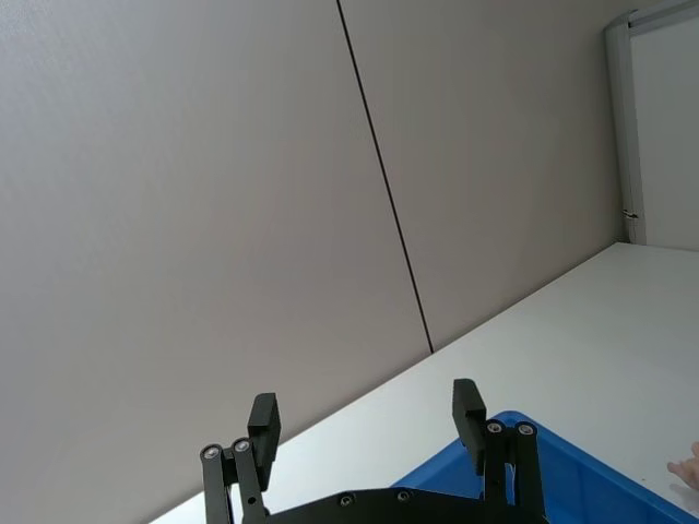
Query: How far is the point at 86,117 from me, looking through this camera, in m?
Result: ~0.393 meters
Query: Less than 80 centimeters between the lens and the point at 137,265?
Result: yep
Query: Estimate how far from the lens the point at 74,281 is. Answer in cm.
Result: ~40.8 centimeters
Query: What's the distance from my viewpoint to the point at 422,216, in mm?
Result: ~577 millimeters
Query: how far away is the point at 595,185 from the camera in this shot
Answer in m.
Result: ~0.723 meters
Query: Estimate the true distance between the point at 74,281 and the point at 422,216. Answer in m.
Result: ~0.404 meters
